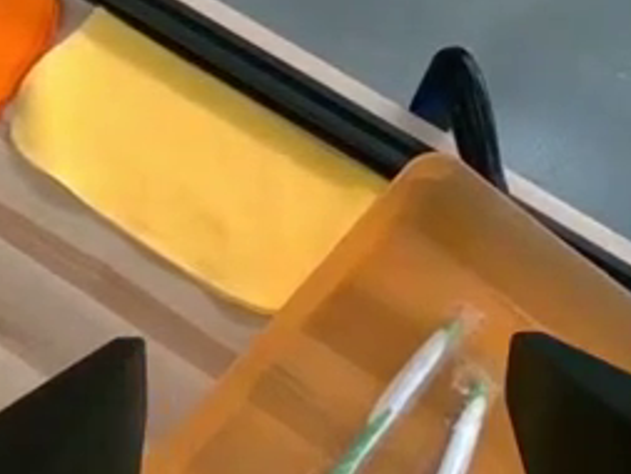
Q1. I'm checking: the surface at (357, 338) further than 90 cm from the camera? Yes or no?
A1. No

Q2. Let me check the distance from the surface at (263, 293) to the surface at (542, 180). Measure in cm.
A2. Roughly 105.7 cm

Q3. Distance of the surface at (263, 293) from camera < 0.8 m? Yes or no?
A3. Yes

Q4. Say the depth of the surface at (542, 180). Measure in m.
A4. Roughly 1.377 m

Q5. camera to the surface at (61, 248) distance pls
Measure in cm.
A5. Roughly 40.4 cm

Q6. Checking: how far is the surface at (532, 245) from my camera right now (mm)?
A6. Roughly 381 mm

